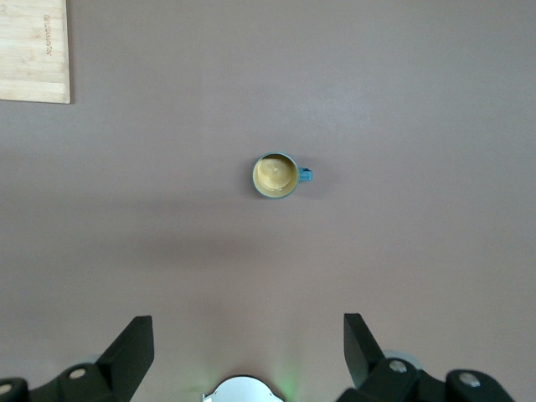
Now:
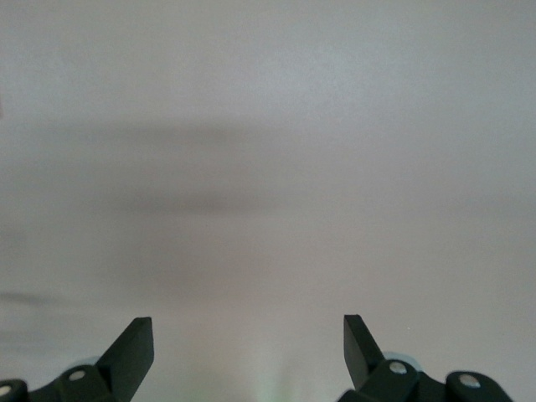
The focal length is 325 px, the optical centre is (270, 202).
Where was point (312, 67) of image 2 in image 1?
[312, 60]
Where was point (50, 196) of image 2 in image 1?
[106, 165]
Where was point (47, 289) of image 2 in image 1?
[96, 246]
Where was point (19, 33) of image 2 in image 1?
[96, 41]
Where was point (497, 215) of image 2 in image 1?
[472, 180]
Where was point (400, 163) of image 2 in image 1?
[387, 136]
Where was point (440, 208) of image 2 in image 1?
[423, 174]
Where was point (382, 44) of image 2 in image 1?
[366, 42]
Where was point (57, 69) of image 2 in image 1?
[120, 66]
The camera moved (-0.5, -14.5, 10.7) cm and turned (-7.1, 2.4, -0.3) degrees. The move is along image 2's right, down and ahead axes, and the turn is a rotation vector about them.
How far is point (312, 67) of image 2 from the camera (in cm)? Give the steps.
In image 1: (312, 60)
Lens distortion: small
Corrected for the turn = (312, 60) rotated by (7.1, -2.4, 0.3) degrees = (301, 10)
Parallax in y = 10 − 67 = -57 px
Pixels from centre = 10 − 202 = -192 px
Depth = (focal length × move down − pixels from centre × move ahead) ÷ parallax = (325 × (-14.5) − (-192) × 10.7) ÷ (-57) = (-4712.5 − (-2054.4)) ÷ (-57) = -2658.1 ÷ (-57) = 46.6 cm
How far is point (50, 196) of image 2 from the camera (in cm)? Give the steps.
In image 1: (106, 165)
Lens distortion: small
Corrected for the turn = (106, 165) rotated by (7.1, -2.4, 0.3) degrees = (85, 121)
Parallax in y = 121 − 196 = -75 px
Pixels from centre = 121 − 202 = -81 px
Depth = (focal length × move down − pixels from centre × move ahead) ÷ parallax = (325 × (-14.5) − (-81) × 10.7) ÷ (-75) = (-4712.5 − (-866.7)) ÷ (-75) = -3845.8 ÷ (-75) = 51.3 cm
